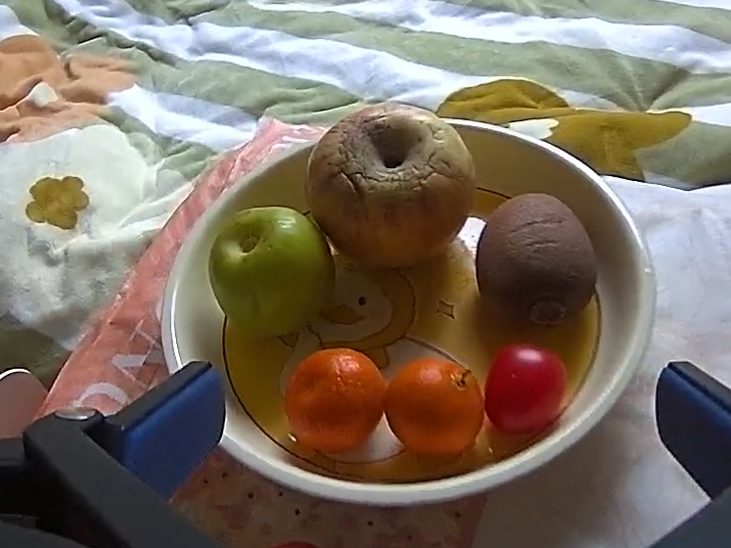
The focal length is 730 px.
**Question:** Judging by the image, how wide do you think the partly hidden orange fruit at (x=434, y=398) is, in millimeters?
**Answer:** 34mm

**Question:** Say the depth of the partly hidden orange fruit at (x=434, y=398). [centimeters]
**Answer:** 24.4cm

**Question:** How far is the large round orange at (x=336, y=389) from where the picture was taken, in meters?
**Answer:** 0.248m

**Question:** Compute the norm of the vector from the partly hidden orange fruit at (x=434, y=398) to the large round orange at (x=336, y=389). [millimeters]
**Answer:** 34mm

